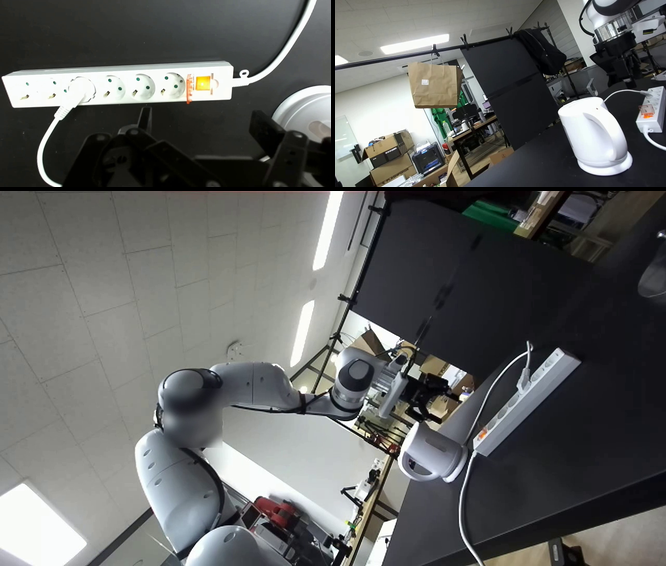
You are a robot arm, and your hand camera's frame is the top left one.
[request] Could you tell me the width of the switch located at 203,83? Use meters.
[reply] 0.020 meters
